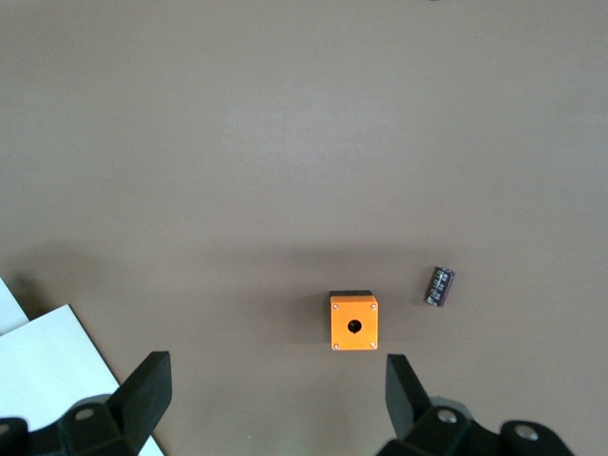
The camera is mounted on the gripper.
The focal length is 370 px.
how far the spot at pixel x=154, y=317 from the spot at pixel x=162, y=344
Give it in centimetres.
5.1
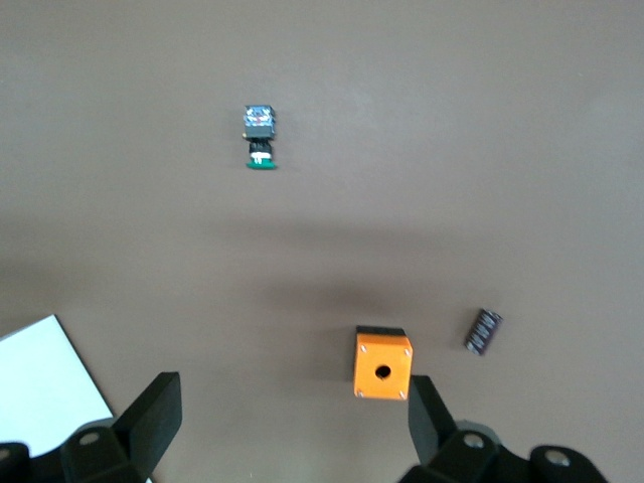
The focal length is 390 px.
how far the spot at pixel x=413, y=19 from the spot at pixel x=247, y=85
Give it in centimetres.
23.1
